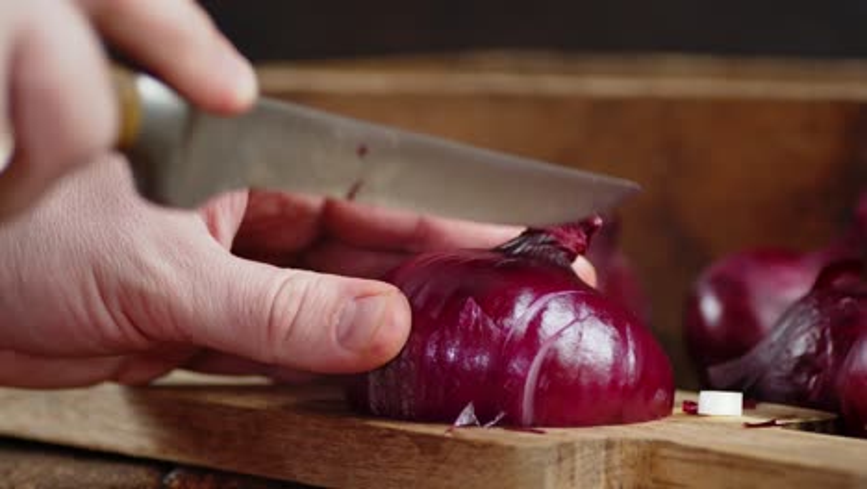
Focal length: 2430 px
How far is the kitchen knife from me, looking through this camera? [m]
0.59

